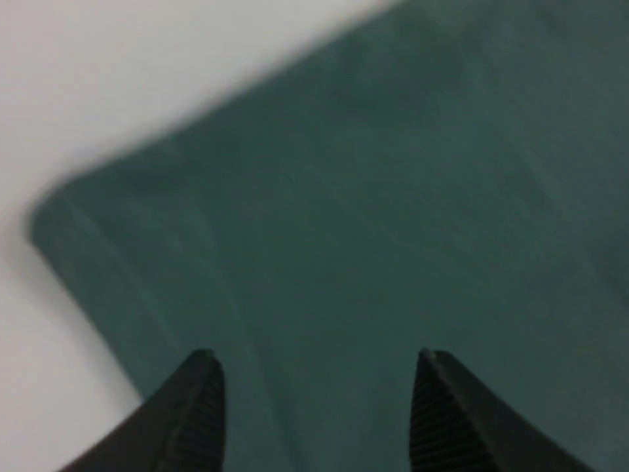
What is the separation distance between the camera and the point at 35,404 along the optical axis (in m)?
0.200

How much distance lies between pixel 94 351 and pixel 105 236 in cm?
3.9

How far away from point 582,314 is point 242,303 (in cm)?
11.4

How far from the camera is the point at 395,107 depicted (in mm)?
202

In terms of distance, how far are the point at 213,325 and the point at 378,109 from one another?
92 millimetres

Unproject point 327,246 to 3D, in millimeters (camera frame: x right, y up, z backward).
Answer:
(5, -4, -200)

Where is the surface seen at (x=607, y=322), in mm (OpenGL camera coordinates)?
(98, -29, -200)

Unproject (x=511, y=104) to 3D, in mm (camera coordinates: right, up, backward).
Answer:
(66, 44, -200)

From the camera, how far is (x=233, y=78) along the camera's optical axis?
0.205 m

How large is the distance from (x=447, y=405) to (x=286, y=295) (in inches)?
4.34

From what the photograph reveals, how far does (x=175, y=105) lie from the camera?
0.205 metres

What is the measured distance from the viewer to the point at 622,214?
19.8cm

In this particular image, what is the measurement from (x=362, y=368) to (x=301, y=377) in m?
0.021

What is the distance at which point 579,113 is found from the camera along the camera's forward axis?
0.655 feet

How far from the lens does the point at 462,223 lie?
0.657 feet

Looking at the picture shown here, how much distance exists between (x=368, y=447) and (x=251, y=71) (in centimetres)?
13.4

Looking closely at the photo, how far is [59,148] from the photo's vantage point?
204mm

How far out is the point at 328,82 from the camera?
0.202 m
